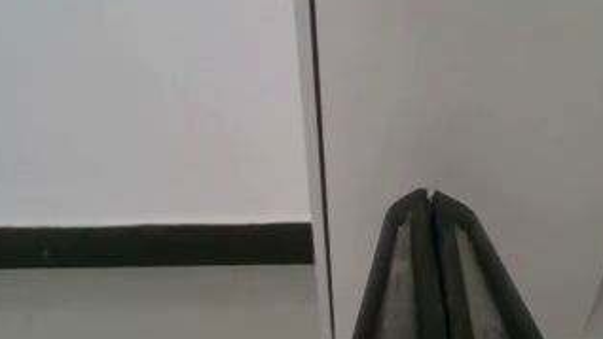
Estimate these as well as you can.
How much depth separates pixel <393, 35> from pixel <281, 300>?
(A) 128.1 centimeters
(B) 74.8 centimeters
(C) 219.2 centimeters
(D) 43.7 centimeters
D
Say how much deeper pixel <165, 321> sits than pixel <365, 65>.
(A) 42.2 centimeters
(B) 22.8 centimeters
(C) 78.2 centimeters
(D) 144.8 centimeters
A
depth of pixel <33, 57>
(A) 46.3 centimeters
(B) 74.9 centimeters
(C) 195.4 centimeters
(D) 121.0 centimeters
B
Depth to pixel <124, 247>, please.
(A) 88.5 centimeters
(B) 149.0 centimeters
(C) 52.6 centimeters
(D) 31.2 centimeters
A
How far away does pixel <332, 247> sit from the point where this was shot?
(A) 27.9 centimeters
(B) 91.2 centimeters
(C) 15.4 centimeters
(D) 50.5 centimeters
D
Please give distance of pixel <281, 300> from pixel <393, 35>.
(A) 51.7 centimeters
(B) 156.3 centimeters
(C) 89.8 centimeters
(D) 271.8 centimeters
A
